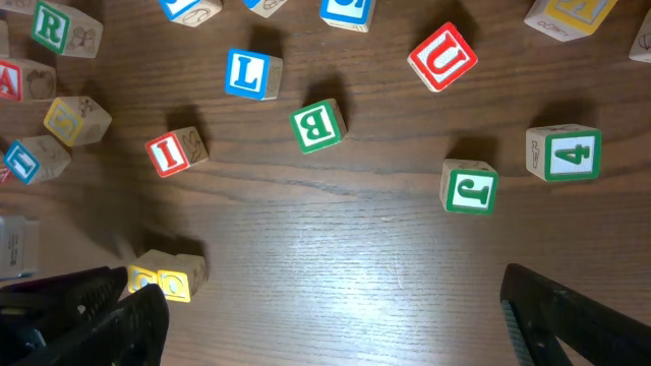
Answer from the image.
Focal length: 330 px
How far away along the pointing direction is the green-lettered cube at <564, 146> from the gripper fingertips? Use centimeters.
11.8
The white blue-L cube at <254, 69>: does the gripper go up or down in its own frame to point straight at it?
up
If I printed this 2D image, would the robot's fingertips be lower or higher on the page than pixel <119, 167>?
lower
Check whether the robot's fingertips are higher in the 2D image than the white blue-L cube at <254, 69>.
no
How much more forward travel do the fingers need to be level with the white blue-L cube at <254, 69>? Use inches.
6.4
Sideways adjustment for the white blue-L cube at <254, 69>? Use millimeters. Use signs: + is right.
-47
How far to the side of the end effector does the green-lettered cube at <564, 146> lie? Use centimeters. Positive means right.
+14.6
